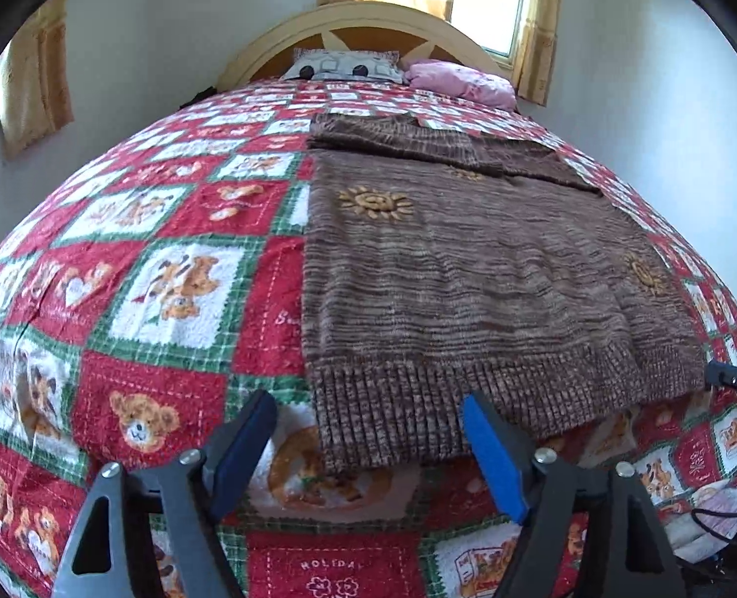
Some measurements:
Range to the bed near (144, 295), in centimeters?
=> 13.7
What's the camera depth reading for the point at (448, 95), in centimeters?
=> 114.2
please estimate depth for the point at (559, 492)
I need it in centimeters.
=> 5.0
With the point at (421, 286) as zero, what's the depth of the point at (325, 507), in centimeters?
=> -6.8
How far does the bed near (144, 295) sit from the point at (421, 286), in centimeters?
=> 15.4
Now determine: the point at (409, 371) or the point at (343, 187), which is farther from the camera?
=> point at (343, 187)
